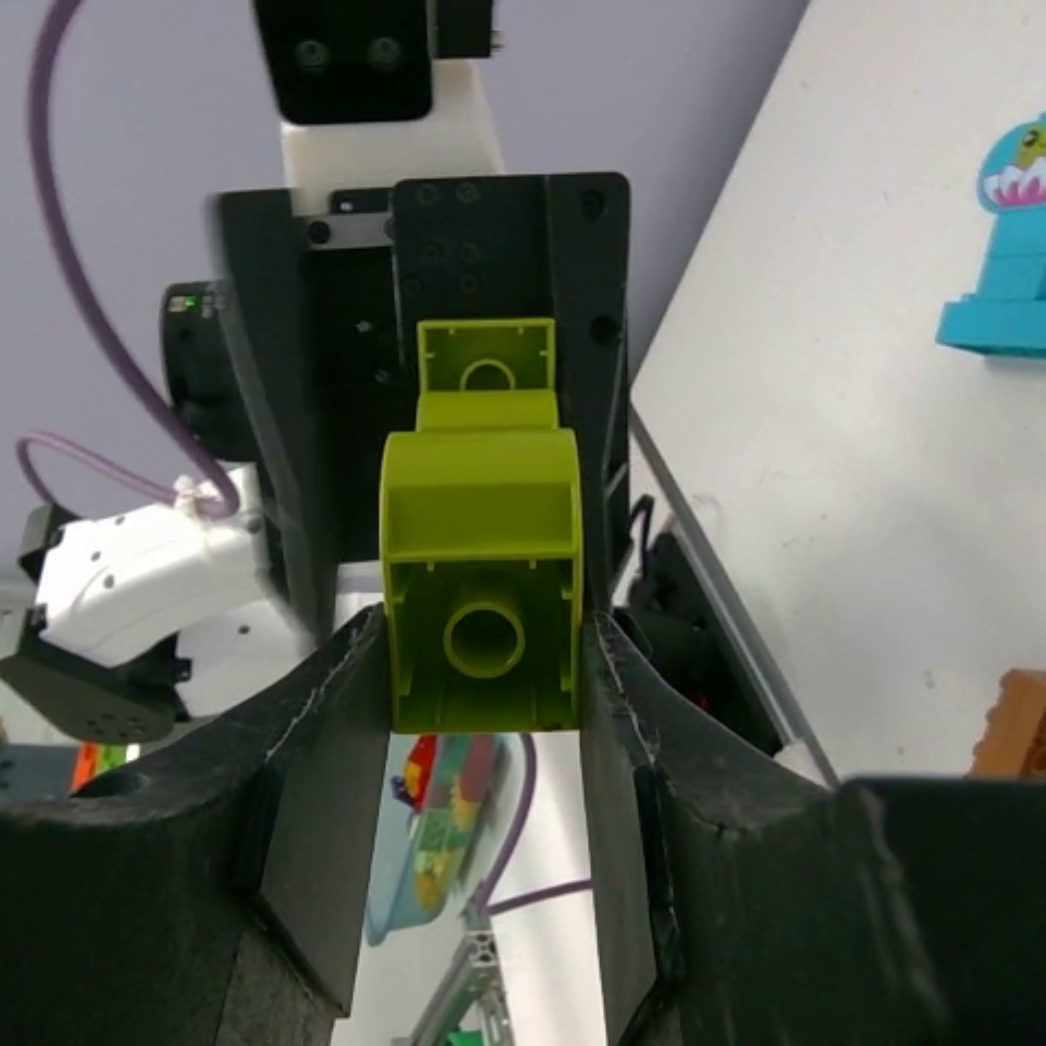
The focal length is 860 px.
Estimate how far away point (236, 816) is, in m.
0.07
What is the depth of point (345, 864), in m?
0.10
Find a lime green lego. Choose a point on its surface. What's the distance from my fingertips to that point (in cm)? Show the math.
Where the fingertips would meet: pixel (487, 625), depth ≈ 14.9 cm
Lime green lego: pixel (480, 484), depth ≈ 14.0 cm
Ahead = object depth - fingertip depth = 14.0 - 14.9 = -0.9 cm
Right of the fingertips ≈ -0.1 cm
Down from the fingertips ≈ -2.4 cm
Straight-line distance = √(ahead² + right² + down²) = √((-0.9)² + (-0.1)² + (-2.4)²) = 2.6 cm
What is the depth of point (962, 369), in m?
0.42
